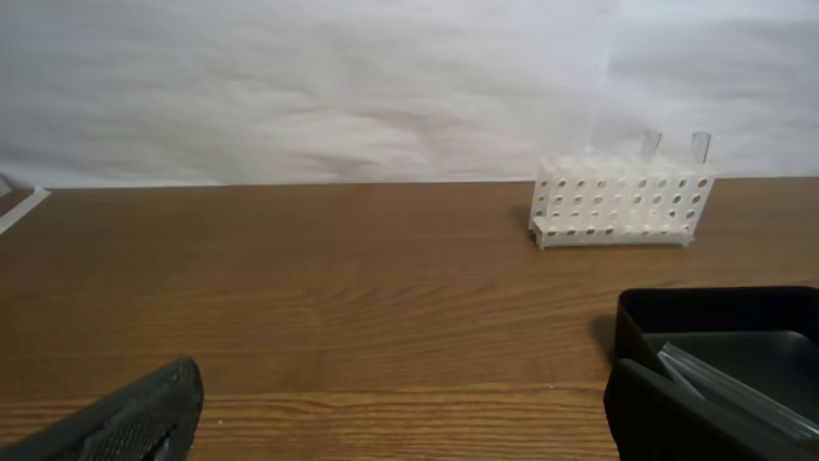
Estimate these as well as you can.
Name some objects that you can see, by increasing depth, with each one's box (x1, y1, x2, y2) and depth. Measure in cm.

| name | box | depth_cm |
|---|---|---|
| black plastic bin | [604, 287, 819, 461] | 34.4 |
| white test tube rack | [530, 133, 715, 248] | 44.7 |

